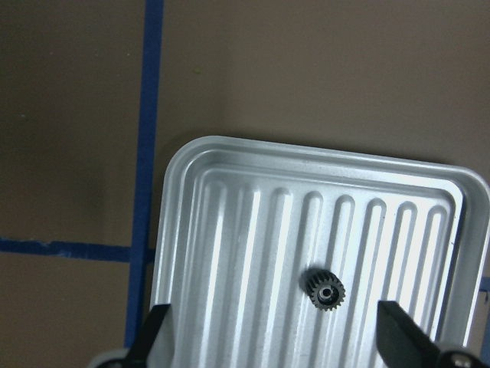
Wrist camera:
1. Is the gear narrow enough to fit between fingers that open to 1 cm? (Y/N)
N
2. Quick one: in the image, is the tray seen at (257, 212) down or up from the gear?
up
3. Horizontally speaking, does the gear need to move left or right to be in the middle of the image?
left
